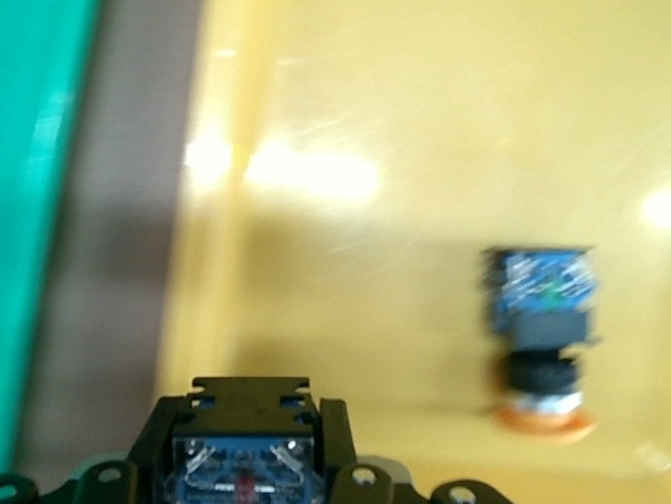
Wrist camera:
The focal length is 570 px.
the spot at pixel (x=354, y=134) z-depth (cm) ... 24.0
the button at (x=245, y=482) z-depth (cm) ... 12.4
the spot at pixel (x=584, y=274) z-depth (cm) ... 23.8
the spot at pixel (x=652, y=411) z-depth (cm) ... 27.9
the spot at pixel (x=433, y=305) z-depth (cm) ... 25.4
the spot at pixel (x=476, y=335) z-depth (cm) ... 25.9
